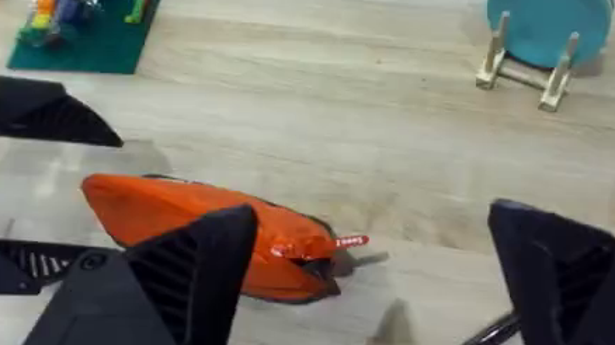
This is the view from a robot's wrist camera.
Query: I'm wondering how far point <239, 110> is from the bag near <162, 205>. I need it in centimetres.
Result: Roughly 17.6 centimetres in a straight line.
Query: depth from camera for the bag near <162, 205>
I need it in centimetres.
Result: That's 42.1 centimetres.
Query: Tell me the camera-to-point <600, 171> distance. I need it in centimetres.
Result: Maybe 45.4 centimetres.
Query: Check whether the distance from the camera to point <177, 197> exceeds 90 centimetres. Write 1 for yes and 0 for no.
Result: 0
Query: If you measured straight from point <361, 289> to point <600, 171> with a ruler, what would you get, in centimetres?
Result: The distance is about 24.9 centimetres.
